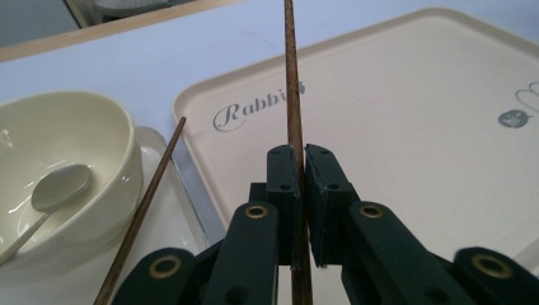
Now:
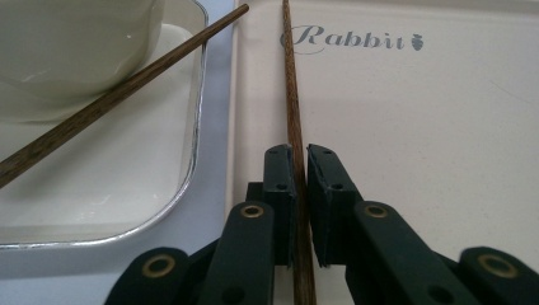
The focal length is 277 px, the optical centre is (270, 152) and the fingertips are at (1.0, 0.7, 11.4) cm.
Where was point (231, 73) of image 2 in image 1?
[195, 164]
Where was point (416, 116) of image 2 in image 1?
[318, 141]
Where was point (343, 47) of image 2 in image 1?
[257, 113]
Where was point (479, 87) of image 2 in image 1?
[348, 103]
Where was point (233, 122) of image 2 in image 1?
[212, 195]
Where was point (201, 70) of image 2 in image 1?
[177, 173]
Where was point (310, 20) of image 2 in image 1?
[227, 102]
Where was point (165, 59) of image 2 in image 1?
[154, 180]
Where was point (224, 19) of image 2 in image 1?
[175, 134]
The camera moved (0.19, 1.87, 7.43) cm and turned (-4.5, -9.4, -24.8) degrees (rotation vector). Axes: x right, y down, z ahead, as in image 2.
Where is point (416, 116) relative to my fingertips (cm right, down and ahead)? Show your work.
Same point in image 1: (318, 141)
Lens distortion: small
Corrected for the turn = (318, 141) rotated by (4.5, 9.4, 24.8) degrees = (370, 151)
Disparity in x = 370 - 416 = -46 px
Pixels from centre = 370 - 270 = 100 px
Depth = (focal length · move right - pixels from centre · move ahead) / disparity = (277 · 0.19 - 100 · 7.43) / (-46) = (52.63 - 743) / (-46) = -690.37 / (-46) = 15.0 cm
Right of the camera = (x - centre x) · depth / focal length = (416 - 270) · 15.0 / 277 = 7.9 cm
Down from the camera = (y - centre y) · depth / focal length = (116 - 152) · 15.0 / 277 = -1.9 cm
From the fingertips = (right, down, depth) - fingertips = (7.9, -1.9, 15.0) - (1.0, 0.7, 11.4) = (6.9, -2.6, 3.6) cm
Between the fingers? no
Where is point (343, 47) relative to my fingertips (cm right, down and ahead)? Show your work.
Same point in image 1: (257, 113)
Lens distortion: small
Corrected for the turn = (257, 113) rotated by (4.5, 9.4, 24.8) degrees = (324, 99)
Disparity in y = 99 - 47 = 52 px
Pixels from centre = 99 - 152 = -53 px
Depth = (focal length · move down - pixels from centre · move ahead) / disparity = (277 · 1.87 - (-53) · 7.43) / 52 = (517.99 - (-393.79)) / 52 = 911.78 / 52 = 17.5 cm
Right of the camera = (x - centre x) · depth / focal length = (343 - 270) · 17.5 / 277 = 4.6 cm
Down from the camera = (y - centre y) · depth / focal length = (47 - 152) · 17.5 / 277 = -6.6 cm
From the fingertips = (right, down, depth) - fingertips = (4.6, -6.6, 17.5) - (1.0, 0.7, 11.4) = (3.6, -7.3, 6.1) cm
Between the fingers? no
